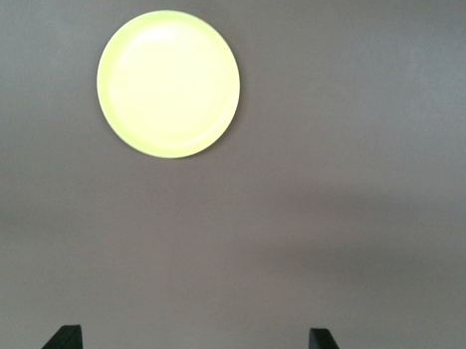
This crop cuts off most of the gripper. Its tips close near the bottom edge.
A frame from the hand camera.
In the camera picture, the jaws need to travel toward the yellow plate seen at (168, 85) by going up.
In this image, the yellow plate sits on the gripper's left.
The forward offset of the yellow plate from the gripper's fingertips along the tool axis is 0.371m.
